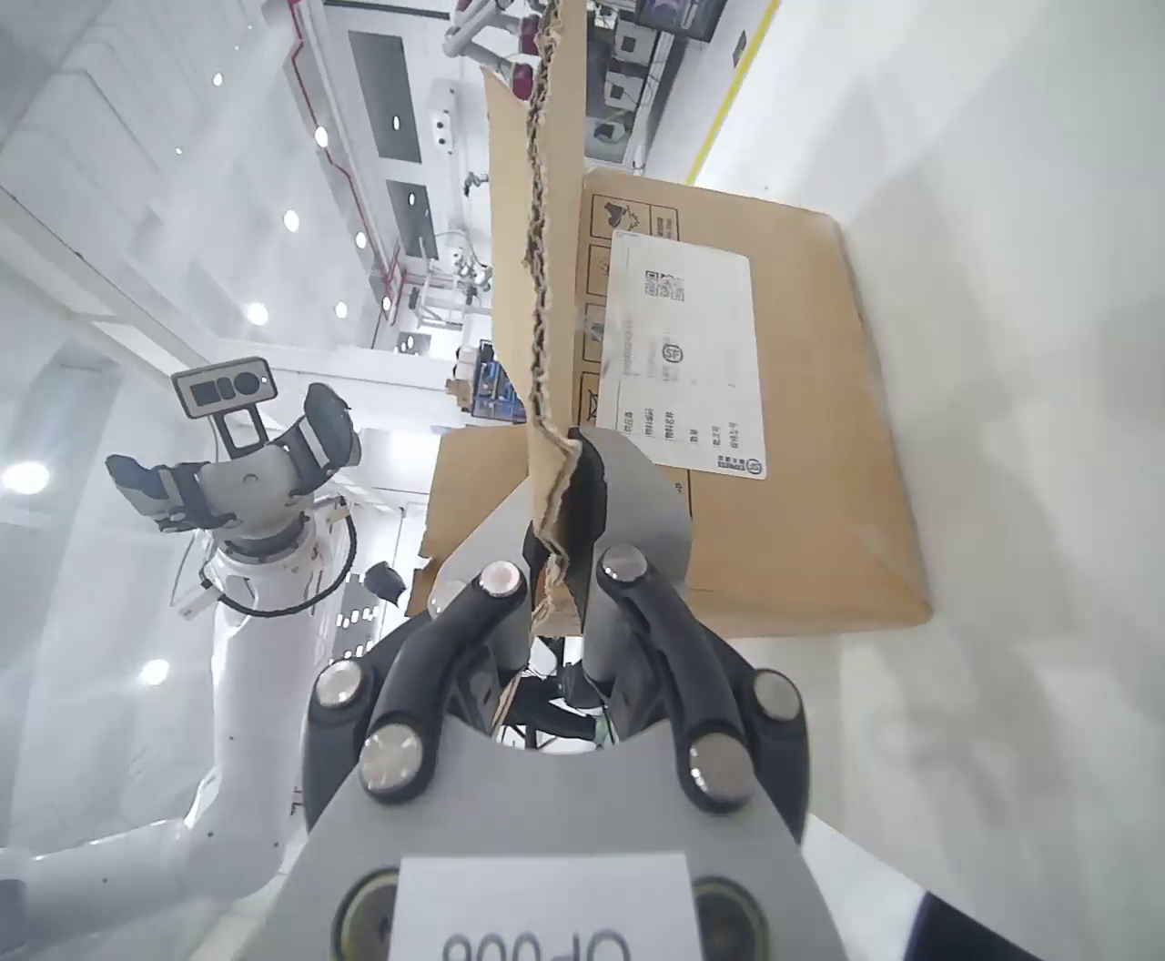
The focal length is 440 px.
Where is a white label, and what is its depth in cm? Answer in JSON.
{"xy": [681, 379], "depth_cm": 18.9}
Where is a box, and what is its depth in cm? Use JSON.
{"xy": [811, 549], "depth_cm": 16.8}
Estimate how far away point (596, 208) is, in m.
0.211
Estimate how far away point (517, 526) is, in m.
0.101
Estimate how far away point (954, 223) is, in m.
0.170
